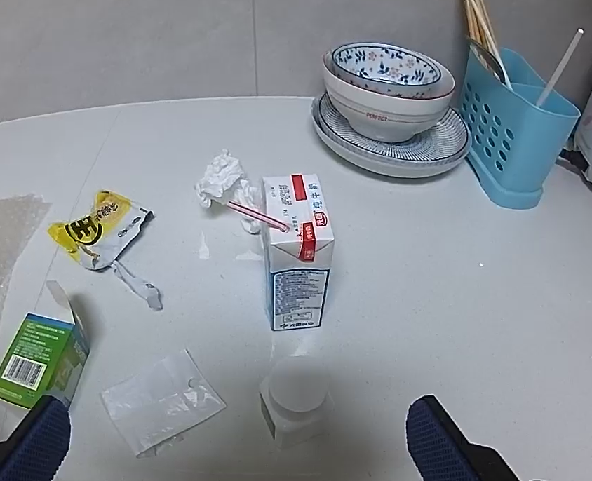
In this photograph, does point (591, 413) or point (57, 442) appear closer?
point (57, 442)

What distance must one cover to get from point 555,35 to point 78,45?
662mm

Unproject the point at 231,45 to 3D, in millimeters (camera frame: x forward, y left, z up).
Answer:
(522, 77, 256)

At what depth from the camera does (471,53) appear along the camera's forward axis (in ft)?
1.494

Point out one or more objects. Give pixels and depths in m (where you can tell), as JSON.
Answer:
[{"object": "clear plastic bag", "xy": [162, 410]}, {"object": "milk carton", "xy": [299, 263], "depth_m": 0.283}]

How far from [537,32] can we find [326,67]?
329 millimetres

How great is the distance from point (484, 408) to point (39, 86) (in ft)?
2.211

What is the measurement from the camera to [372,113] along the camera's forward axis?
1.431ft

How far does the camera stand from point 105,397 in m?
0.280

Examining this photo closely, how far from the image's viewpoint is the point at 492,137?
45.2cm

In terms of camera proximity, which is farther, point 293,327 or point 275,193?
point 293,327

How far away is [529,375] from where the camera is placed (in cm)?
32.4

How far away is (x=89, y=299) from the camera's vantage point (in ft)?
1.157

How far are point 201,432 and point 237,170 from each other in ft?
0.841

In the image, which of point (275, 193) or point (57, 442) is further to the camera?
point (275, 193)

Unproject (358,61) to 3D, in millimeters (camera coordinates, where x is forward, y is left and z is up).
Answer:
(516, -83, 228)

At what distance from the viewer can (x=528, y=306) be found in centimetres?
37.3

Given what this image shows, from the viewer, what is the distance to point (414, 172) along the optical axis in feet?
1.474
